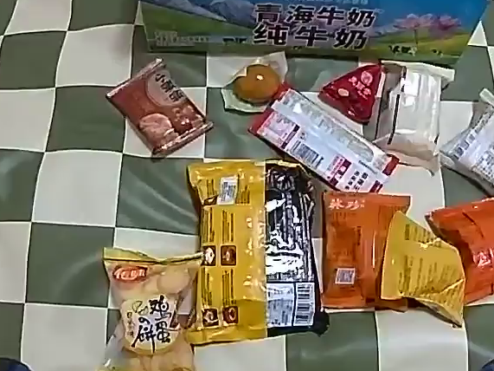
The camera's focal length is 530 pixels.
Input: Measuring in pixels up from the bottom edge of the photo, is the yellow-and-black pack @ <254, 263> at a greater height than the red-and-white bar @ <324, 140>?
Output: No
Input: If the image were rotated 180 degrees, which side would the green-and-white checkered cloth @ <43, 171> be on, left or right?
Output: Right
